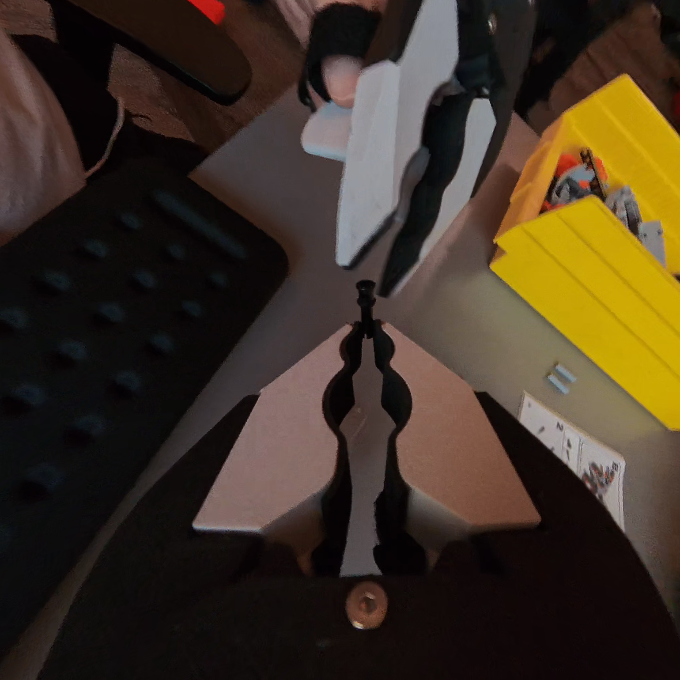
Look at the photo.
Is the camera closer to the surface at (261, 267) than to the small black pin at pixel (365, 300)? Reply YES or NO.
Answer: NO.
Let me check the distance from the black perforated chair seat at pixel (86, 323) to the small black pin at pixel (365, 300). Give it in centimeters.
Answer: Approximately 12 centimeters.
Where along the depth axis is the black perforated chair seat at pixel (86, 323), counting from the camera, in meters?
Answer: About 0.16 meters from the camera.
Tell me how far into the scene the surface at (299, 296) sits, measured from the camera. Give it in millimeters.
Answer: It's about 229 millimeters away.
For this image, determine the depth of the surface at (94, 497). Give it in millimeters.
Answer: The surface at (94, 497) sits about 145 millimeters away.
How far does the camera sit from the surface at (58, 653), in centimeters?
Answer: The surface at (58, 653) sits about 5 centimeters away.
